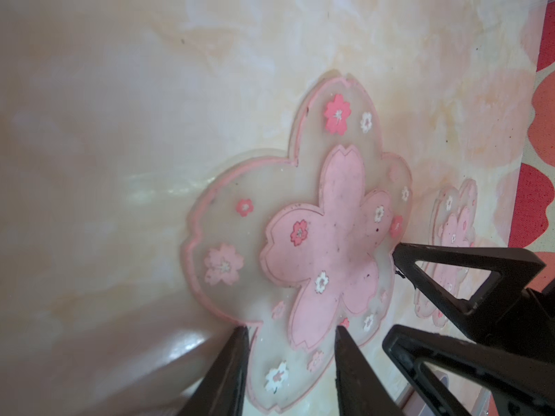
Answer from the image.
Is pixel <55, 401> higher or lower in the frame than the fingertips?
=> lower
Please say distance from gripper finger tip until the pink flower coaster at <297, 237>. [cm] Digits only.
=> 3.9
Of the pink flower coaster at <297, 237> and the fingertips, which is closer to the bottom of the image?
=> the fingertips
